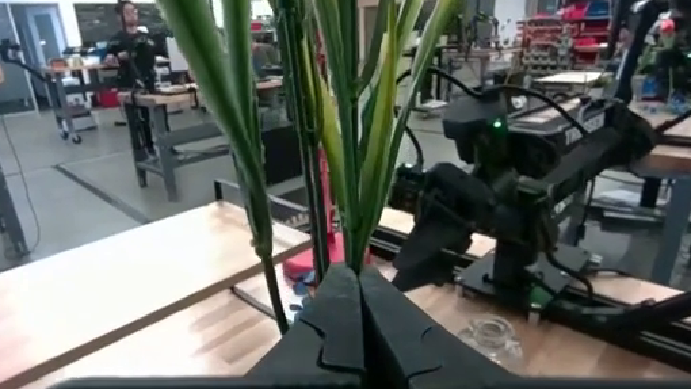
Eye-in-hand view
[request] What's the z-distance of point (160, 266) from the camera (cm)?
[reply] ~44.8 centimetres
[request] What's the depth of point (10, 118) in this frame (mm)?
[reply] ~4877 millimetres
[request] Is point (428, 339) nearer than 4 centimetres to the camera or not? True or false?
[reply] false
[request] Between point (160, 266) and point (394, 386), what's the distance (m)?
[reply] ~0.434 metres
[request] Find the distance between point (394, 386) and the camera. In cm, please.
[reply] ~6.7 centimetres
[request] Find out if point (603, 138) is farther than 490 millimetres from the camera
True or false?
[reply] true
